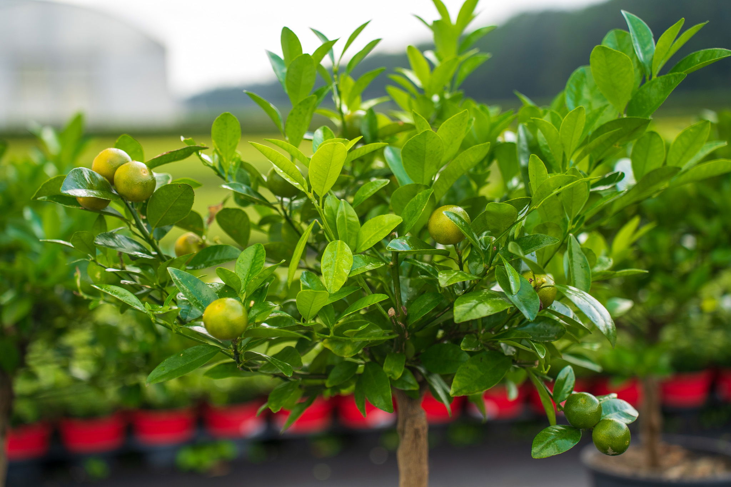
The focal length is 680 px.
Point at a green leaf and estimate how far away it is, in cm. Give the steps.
Location: (182, 363)
Edge pixels: (146, 381), (218, 347)
Size in the image = √((218 - 146)² + (381 - 347)²) = 80 px
Physical size ≈ 6.3 cm
Depth = focal length · physical size / size in the image = 680 · 6.3 / 80 = 53.5 cm
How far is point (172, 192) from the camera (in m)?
0.571
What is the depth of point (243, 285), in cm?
52.0
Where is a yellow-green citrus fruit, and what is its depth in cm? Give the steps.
Location: (225, 318)
Edge pixels: (203, 319), (248, 318)
Size in the image = √((248 - 203)² + (319 - 318)²) = 45 px
Physical size ≈ 3.2 cm
Depth = focal length · physical size / size in the image = 680 · 3.2 / 45 = 48.4 cm
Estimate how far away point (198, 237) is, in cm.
68.0
